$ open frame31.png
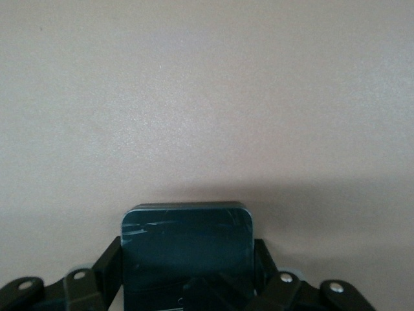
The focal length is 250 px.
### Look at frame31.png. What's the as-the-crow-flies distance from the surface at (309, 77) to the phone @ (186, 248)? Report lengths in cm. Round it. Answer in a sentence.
In the real scene, the surface at (309, 77) and the phone @ (186, 248) are separated by 12 centimeters, point to point.

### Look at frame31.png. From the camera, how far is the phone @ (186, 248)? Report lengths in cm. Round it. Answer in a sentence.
From where the picture was taken, the phone @ (186, 248) is about 13 centimeters away.

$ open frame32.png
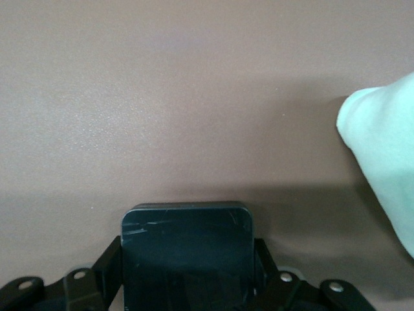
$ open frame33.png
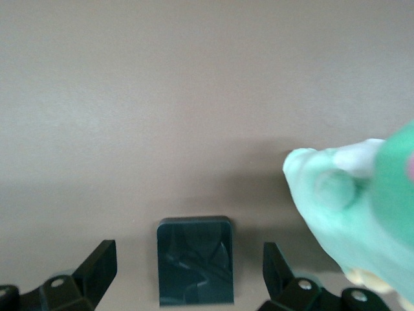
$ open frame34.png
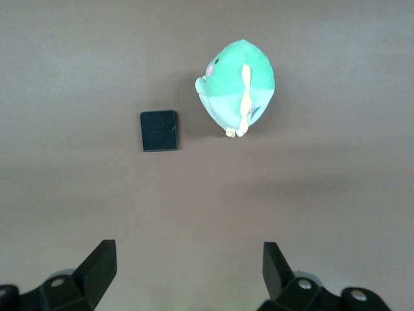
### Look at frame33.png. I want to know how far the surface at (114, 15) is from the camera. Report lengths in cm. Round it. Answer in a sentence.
The range from the camera to the surface at (114, 15) is 24 centimeters.

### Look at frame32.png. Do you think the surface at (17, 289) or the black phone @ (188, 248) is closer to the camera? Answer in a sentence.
The surface at (17, 289) and the black phone @ (188, 248) differ in depth, and the closer of them is the surface at (17, 289).

